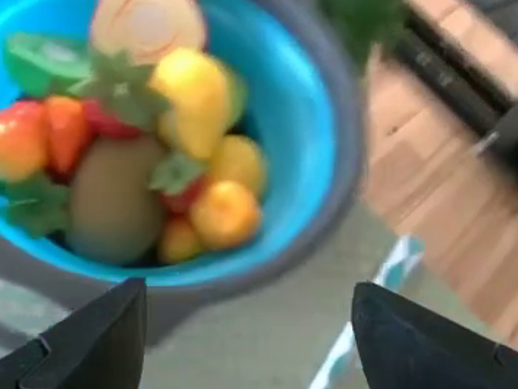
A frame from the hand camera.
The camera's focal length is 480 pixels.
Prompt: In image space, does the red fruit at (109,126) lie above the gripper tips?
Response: Yes.

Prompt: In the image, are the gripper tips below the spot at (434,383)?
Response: No.

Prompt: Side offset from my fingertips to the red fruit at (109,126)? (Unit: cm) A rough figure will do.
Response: Left 5 cm.

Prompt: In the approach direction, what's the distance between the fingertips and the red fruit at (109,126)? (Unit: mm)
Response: 114 mm.

